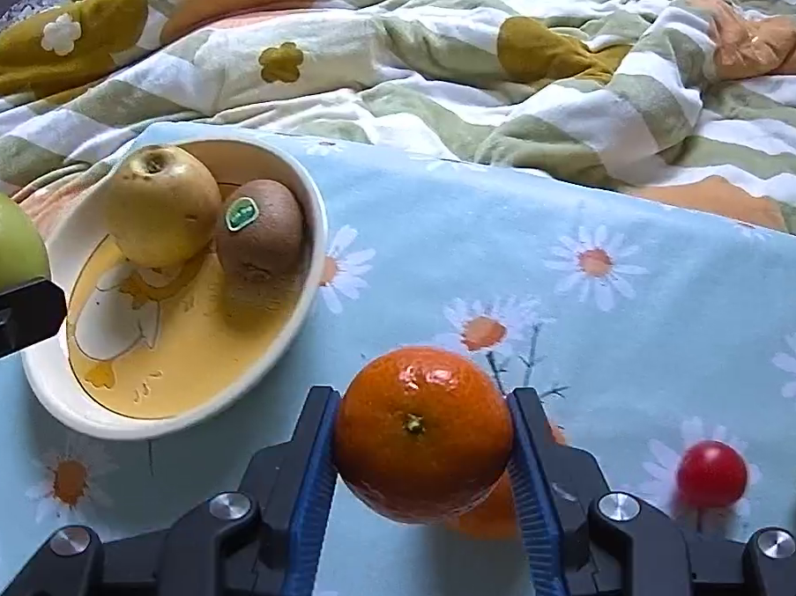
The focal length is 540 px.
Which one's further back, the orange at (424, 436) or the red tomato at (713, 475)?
the red tomato
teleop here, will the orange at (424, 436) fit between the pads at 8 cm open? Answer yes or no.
yes
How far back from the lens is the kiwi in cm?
approximately 27.0 cm
